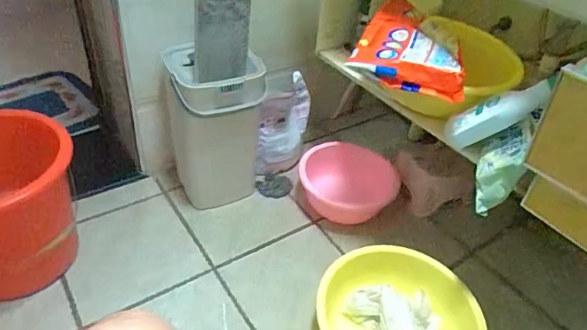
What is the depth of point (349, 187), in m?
1.191
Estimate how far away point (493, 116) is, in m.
0.782
